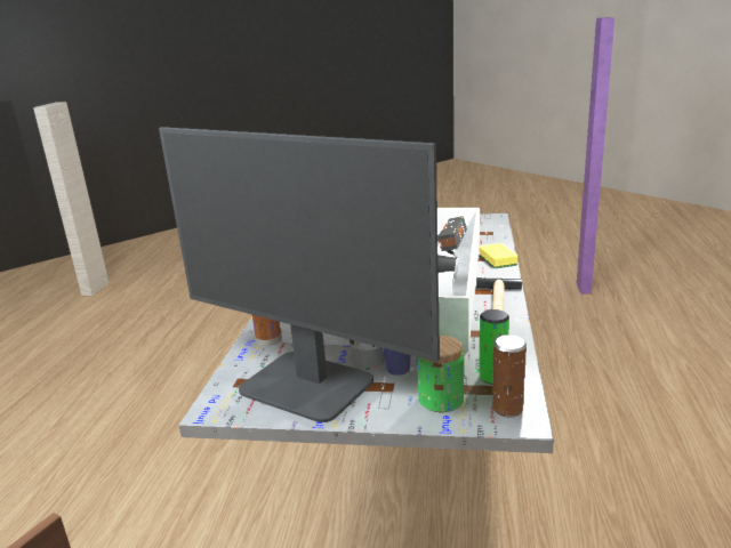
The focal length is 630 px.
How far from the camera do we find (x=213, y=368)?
2.55 metres

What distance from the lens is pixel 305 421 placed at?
1.10m

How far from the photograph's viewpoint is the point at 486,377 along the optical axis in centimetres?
117.0

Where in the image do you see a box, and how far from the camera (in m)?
(452, 233), 1.540 m

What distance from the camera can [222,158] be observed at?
3.620ft

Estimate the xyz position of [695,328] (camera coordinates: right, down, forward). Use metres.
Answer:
(1.363, 0.224, 2.613)

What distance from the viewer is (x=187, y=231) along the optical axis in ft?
4.01

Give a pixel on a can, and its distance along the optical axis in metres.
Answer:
(508, 376), 1.043 metres

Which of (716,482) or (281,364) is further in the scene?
(716,482)

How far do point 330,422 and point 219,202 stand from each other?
44.1cm

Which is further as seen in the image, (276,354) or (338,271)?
(276,354)

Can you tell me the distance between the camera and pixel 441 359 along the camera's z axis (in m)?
1.06

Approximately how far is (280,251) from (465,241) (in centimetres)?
84.3

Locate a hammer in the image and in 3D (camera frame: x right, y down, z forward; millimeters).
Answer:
(498, 288), at (317, 34, 1506)

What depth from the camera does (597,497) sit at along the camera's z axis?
1.77m

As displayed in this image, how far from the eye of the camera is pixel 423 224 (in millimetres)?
931

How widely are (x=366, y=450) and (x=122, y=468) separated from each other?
774 mm

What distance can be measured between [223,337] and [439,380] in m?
1.88

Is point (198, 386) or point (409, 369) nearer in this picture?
point (409, 369)

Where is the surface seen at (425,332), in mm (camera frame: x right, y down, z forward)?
(95, 93, 1001)
